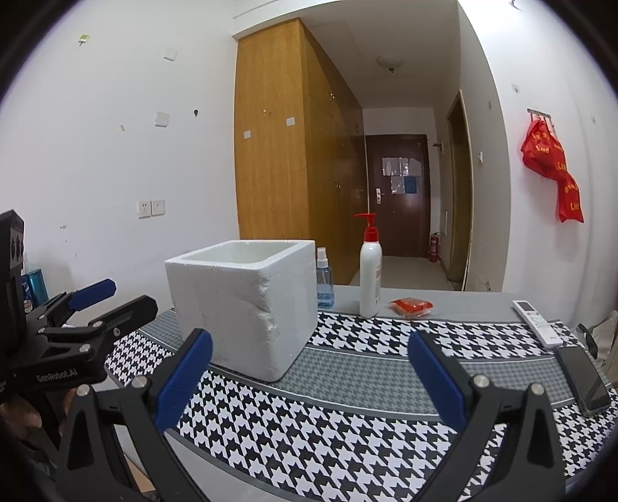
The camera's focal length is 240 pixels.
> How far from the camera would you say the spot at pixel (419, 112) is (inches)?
roughly 119.0 in
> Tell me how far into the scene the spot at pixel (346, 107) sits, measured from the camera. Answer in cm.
roughly 238.1 cm
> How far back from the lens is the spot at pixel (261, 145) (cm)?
roughly 152.9 cm
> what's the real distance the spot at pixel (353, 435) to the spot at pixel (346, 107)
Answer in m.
roughly 3.020 m
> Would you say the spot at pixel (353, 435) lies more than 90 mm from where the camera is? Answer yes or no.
yes
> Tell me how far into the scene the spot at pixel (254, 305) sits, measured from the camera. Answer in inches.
roughly 10.2 in
